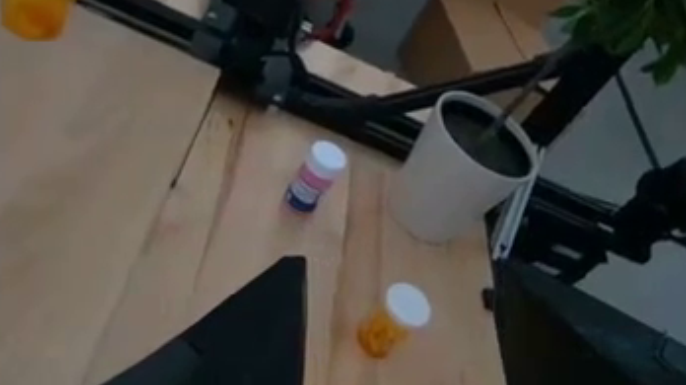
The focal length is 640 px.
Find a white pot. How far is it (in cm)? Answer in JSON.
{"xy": [442, 196], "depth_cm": 69.9}
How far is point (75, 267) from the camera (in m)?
0.36
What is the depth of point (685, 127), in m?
3.92
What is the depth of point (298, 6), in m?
0.70
